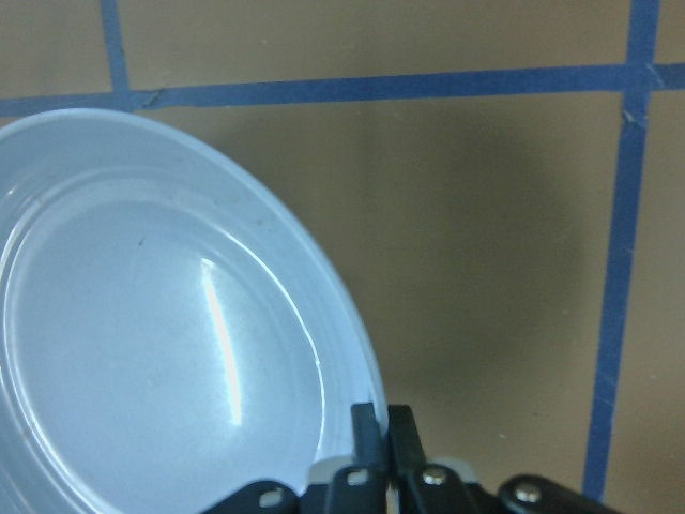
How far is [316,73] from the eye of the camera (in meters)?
0.227

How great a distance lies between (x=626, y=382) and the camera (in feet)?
0.732

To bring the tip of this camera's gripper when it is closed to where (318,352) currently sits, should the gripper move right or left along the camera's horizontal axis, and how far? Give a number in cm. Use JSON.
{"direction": "left", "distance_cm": 2.2}

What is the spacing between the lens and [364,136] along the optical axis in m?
0.227

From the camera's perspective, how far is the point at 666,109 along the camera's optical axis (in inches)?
7.66

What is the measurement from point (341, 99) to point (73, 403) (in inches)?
7.12

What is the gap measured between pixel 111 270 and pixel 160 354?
0.040 metres

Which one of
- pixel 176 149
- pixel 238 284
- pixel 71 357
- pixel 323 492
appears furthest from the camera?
pixel 71 357

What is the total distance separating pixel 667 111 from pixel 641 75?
0.058 ft

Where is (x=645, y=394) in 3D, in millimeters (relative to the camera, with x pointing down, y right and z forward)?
(62, 135, 222)

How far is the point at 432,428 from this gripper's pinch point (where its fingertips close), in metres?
0.102

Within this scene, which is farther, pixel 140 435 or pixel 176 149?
pixel 140 435

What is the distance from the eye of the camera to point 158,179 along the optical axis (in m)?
0.176

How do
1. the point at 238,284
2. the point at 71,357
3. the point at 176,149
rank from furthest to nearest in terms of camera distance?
the point at 71,357, the point at 238,284, the point at 176,149

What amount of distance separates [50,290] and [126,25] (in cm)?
13.5

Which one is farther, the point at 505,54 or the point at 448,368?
the point at 448,368

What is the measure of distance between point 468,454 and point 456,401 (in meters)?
0.030

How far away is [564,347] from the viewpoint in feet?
0.741

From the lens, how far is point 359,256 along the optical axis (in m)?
0.240

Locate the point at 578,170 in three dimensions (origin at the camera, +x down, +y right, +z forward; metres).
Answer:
(-0.036, 0.098, 0.208)

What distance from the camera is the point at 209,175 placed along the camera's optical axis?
17.0 centimetres

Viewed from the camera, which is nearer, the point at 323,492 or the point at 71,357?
the point at 323,492

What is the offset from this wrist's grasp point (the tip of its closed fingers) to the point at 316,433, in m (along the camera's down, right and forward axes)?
(0.012, -0.023, 0.038)

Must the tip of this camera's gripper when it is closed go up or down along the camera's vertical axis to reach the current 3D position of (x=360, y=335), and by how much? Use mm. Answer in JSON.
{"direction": "up", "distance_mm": 30}

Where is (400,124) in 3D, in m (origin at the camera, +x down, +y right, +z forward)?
(-0.059, 0.025, 0.222)

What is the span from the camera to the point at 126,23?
245 millimetres

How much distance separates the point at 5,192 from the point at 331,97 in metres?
0.136
